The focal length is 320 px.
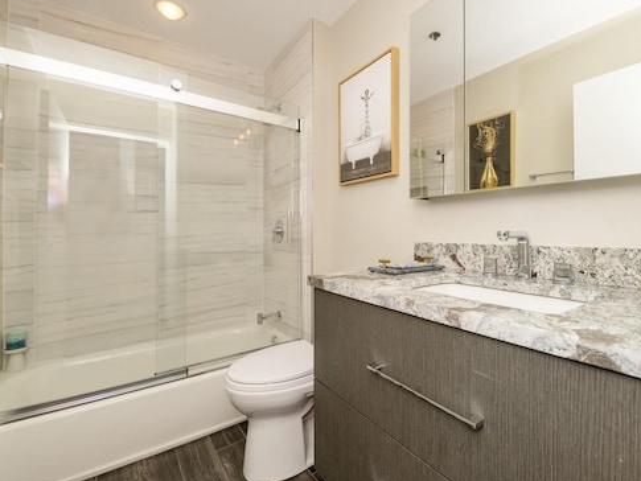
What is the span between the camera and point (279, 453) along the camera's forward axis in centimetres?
135

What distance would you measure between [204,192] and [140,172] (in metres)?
0.40

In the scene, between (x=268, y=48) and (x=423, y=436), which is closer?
(x=423, y=436)

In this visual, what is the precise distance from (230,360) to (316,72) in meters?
1.84

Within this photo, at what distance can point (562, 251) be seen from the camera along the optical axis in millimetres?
945

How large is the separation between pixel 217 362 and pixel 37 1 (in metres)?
2.36

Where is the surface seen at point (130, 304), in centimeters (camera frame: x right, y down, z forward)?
(-123, 42, 222)

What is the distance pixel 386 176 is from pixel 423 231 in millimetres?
361

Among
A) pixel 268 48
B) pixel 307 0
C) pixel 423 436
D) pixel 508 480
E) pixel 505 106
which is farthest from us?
pixel 268 48

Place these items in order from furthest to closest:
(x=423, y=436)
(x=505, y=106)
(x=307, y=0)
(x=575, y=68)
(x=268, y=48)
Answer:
(x=268, y=48) > (x=307, y=0) > (x=505, y=106) > (x=575, y=68) > (x=423, y=436)

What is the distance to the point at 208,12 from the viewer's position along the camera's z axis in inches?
79.3

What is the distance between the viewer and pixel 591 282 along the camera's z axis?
874mm

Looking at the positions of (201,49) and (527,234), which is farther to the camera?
(201,49)

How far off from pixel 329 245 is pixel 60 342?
5.59 ft

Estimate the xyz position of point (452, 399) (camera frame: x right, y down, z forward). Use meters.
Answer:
(0.29, 0.35, 0.67)

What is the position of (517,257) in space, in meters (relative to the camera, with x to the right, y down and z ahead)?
(0.70, 0.06, 1.05)

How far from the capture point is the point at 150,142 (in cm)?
218

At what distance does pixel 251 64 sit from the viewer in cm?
263

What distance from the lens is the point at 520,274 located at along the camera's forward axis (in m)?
1.04

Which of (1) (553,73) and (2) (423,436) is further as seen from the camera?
(1) (553,73)

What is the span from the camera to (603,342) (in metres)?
0.43

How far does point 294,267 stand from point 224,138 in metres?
1.10

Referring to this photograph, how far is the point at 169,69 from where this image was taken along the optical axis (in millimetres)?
2028
